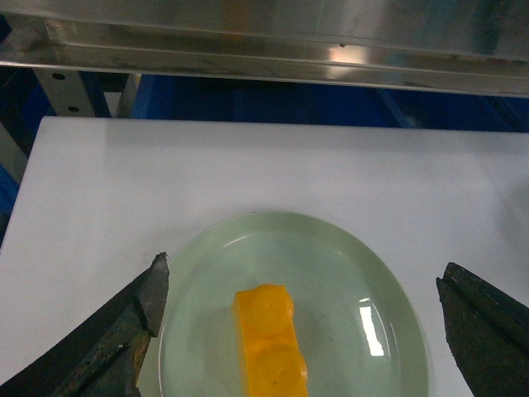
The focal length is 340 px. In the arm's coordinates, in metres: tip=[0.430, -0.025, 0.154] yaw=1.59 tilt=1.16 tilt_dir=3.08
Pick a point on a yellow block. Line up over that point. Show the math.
Yellow block: at (272, 345)
Where the gripper would land: (265, 346)
Error right in the picture ≈ 0.004 m
Error up in the picture ≈ 0.000 m
Picture right, in the arm's axes = (cos(yaw), sin(yaw)) = (cos(1.59), sin(1.59)) = (-0.019, 1.000)
Picture up, in the arm's axes = (-sin(yaw), cos(yaw)) = (-1.000, -0.019)
Move = error right · picture right + error up · picture up = 0.004 · (-0.019, 1.000) + 0.000 · (-1.000, -0.019) = (0.000, 0.004) m
Target = tip + move = (0.430, -0.025) + (0.000, 0.004) = (0.430, -0.021) m
Length of the move = √(0.000² + 0.004²) = 0.004 m
Lined up before the move (within 0.02 m)? 0.004 < 0.02, so yes
